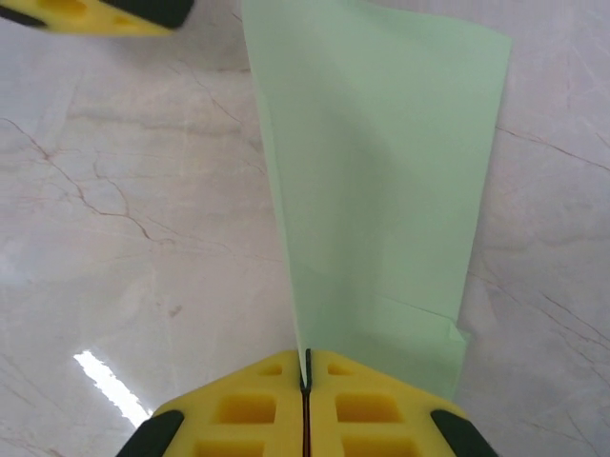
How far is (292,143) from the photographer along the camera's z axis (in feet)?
0.424

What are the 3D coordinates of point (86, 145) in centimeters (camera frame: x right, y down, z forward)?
(-7.8, -3.1, 13.5)

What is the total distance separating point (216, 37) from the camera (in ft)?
0.476

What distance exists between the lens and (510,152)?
123 mm

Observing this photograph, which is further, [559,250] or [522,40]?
[522,40]

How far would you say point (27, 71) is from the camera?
0.146 m

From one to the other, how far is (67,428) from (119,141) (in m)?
0.093

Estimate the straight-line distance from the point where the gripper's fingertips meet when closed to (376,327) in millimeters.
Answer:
26

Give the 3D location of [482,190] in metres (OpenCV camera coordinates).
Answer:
(0.058, -0.012, 0.119)

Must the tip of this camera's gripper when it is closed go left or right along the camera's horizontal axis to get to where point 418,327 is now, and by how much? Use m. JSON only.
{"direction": "right", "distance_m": 0.032}

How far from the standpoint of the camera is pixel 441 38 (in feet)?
0.447

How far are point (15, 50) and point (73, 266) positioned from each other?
0.321ft

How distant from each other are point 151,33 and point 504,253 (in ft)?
0.404

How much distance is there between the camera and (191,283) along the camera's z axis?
0.384ft

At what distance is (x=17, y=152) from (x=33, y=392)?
0.277ft

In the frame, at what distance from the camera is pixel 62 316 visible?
117 mm

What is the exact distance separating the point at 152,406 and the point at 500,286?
0.108 meters

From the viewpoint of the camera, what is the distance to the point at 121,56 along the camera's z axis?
5.73 inches

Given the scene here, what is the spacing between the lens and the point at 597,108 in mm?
125

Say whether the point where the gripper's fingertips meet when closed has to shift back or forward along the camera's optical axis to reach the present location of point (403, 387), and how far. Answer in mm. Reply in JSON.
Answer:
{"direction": "back", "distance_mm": 23}

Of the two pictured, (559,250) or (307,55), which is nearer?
(559,250)

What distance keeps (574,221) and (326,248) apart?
77 millimetres

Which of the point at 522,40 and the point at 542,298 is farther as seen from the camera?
the point at 522,40

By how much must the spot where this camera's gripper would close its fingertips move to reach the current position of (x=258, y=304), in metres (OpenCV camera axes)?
(-0.014, -0.012, 0.021)

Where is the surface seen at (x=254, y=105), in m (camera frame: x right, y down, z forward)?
(-0.017, -0.045, 0.135)
